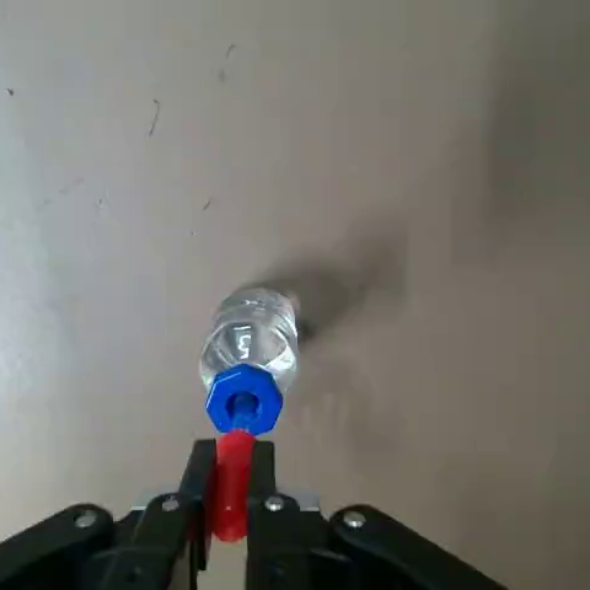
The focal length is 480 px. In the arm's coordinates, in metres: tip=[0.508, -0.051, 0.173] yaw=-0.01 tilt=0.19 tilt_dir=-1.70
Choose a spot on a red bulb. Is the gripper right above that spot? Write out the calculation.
Red bulb: at (232, 486)
Where the gripper would land: (247, 371)
Offset right in the image ≈ 0.001 m
Offset up in the image ≈ 0.009 m (measured in the arm's xy plane; from this camera angle, the point appears below the landing spot)
Image right, in the arm's axes = (cos(yaw), sin(yaw)) = (cos(-0.01), sin(-0.01)) = (1.000, -0.010)
Image up, in the arm's axes = (-sin(yaw), cos(yaw)) = (0.010, 1.000)
Move = offset right × image right + offset up × image up = 0.001 × (1.000, -0.010) + 0.009 × (0.010, 1.000) = (0.001, 0.009) m
Target = tip + move = (0.508, -0.051) + (0.001, 0.009) = (0.509, -0.042) m
Length of the move = √(0.001² + 0.009²) = 0.009 m
Lined up (within 0.02 m)? 0.009 < 0.02, so yes
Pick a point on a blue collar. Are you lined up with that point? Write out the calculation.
Blue collar: at (242, 398)
Where the gripper would land: (247, 371)
Offset right in the image ≈ -0.003 m
Offset up in the image ≈ -0.015 m
Image right, in the arm's axes = (cos(yaw), sin(yaw)) = (cos(-0.01), sin(-0.01)) = (1.000, -0.010)
Image up, in the arm's axes = (-sin(yaw), cos(yaw)) = (0.010, 1.000)
Move = offset right × image right + offset up × image up = -0.003 × (1.000, -0.010) + (-0.015) × (0.010, 1.000) = (-0.003, -0.015) m
Target = tip + move = (0.508, -0.051) + (-0.003, -0.015) = (0.505, -0.066) m
Length of the move = √((-0.003)² + (-0.015)²) = 0.015 m
Lined up (within 0.02 m)? 0.015 < 0.02, so yes
